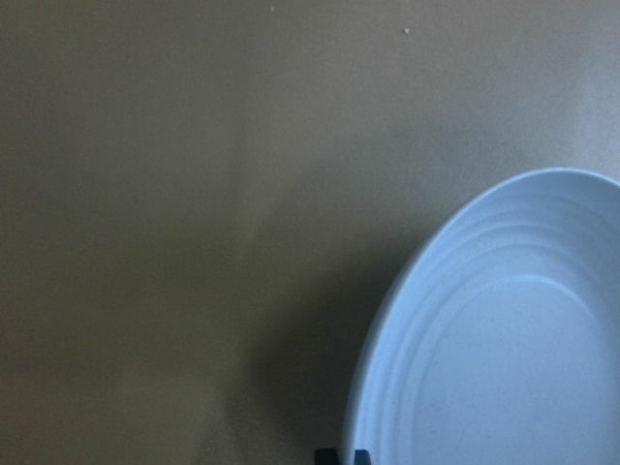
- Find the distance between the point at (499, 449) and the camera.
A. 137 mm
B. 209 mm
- B.
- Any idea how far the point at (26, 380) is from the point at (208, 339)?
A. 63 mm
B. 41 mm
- A.
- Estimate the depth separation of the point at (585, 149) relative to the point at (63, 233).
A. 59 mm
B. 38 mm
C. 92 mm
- C.
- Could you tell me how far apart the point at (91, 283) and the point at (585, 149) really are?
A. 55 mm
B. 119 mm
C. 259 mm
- C.
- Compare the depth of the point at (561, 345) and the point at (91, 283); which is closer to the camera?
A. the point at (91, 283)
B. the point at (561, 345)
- A.
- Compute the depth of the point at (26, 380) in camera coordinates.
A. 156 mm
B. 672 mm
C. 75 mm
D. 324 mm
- A.
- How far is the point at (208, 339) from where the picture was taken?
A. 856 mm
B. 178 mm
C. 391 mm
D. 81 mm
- B.
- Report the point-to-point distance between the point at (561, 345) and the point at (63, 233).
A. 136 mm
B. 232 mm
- B.
